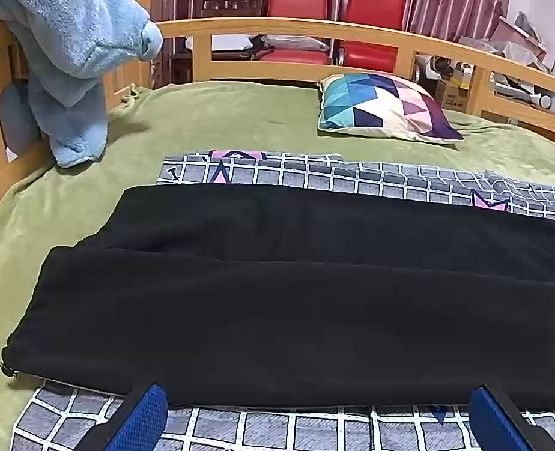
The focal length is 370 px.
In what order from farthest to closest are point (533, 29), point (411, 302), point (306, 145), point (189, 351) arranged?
point (533, 29)
point (306, 145)
point (411, 302)
point (189, 351)

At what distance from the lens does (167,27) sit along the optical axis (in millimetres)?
1071

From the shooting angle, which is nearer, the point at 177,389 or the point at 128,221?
the point at 177,389

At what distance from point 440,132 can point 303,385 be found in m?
0.784

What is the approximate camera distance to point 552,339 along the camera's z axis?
1.112ft

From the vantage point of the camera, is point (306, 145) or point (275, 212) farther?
point (306, 145)

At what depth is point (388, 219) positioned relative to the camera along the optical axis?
0.547 m

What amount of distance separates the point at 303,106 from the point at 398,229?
1.995 ft

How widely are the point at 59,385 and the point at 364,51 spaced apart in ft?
6.890

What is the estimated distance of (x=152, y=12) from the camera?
223.1 centimetres

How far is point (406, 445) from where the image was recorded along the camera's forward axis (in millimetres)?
262

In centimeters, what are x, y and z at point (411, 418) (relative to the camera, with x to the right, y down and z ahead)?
(11.9, 17.3, 28.6)

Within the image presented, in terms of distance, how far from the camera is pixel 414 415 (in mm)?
289

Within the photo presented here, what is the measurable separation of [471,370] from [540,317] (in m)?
0.140

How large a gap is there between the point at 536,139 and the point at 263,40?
1497 mm

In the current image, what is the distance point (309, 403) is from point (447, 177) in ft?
1.963

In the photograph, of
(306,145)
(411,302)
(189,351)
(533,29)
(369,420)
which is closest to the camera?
(369,420)

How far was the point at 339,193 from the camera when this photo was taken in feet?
1.940

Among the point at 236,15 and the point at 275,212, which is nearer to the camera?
the point at 275,212

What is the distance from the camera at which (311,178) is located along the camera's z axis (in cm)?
63.4

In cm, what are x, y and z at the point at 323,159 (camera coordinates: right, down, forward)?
(8.7, -12.9, 70.8)

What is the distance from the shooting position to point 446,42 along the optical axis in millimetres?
1014

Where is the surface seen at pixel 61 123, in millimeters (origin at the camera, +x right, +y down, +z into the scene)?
(-470, -237, 690)
